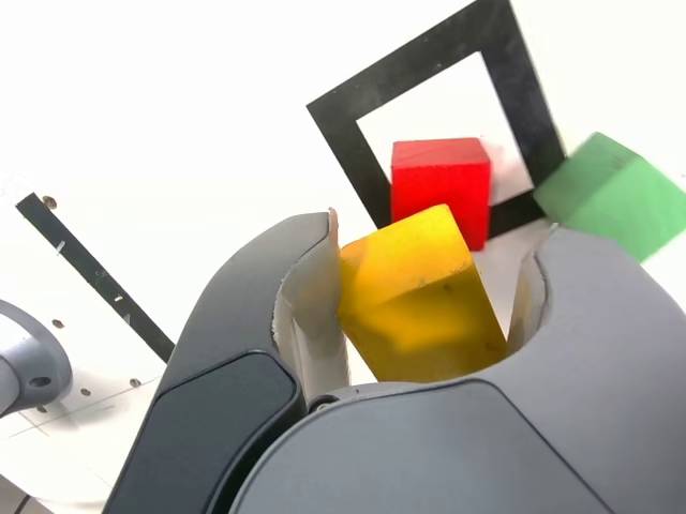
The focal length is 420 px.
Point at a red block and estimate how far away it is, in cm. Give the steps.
Location: (442, 193)
Edge pixels: (391, 194), (490, 194)
Size in the image = 490 − 391 = 99 px
True size ≈ 4.0 cm
Distance from the camera = focal length × true size / size in the image = 420 × 4.0 / 99 = 17.0 cm
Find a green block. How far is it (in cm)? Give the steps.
Location: (611, 193)
Edge pixels: (561, 166), (674, 237)
Size in the image = √((674 − 561)² + (237 − 166)²) = 133 px
True size ≈ 5.4 cm
Distance from the camera = focal length × true size / size in the image = 420 × 5.4 / 133 = 17.1 cm
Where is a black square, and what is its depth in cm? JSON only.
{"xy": [397, 75], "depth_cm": 18.9}
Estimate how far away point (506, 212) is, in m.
0.21
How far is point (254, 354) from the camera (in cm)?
7.3
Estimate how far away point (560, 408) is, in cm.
5.6
